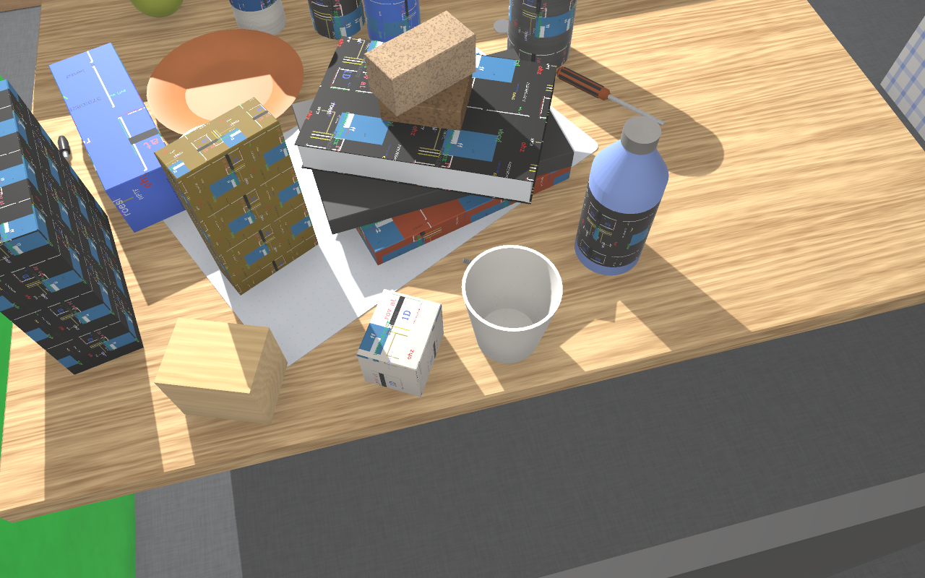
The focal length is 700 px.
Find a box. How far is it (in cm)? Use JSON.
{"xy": [57, 251], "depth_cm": 51.7}
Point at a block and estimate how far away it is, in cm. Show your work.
Position in the image: (222, 371)
Endpoints: (161, 363), (283, 377)
Span in the image = sqrt((283 - 161)^2 + (377 - 363)^2) = 123 px
Actual span ≈ 10.1 cm
Distance = focal length * actual span / span in the image = 700 * 10.1 / 123 = 57.5 cm
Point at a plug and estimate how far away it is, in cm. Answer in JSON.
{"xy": [63, 147], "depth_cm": 77.0}
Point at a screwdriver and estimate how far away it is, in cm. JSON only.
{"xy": [596, 89], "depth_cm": 80.4}
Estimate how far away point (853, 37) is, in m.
1.880
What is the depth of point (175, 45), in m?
0.867
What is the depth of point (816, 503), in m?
0.473
